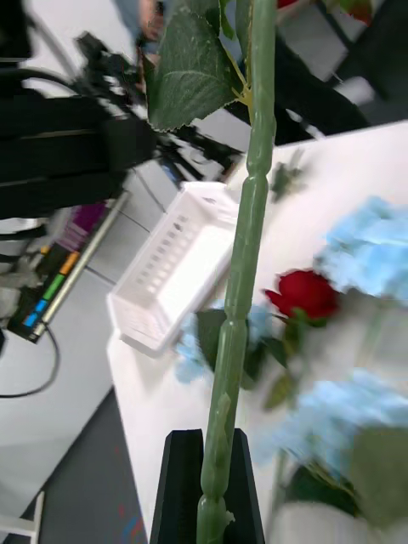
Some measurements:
Looking at this photo, what's the depth of the spot at pixel 35,155?
(A) 0.2 metres (B) 0.1 metres
=> A
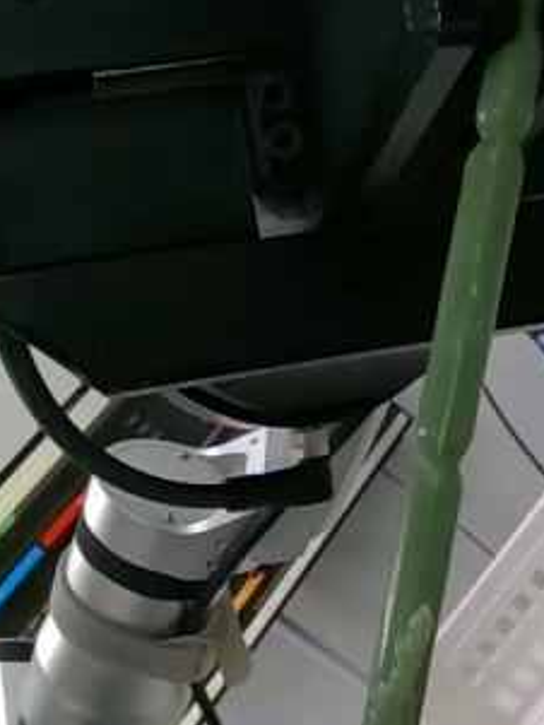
Looking at this photo, what's the depth of the spot at pixel 362,497?
(A) 10.0 metres (B) 3.8 metres (C) 2.3 metres (D) 6.2 metres
=> C
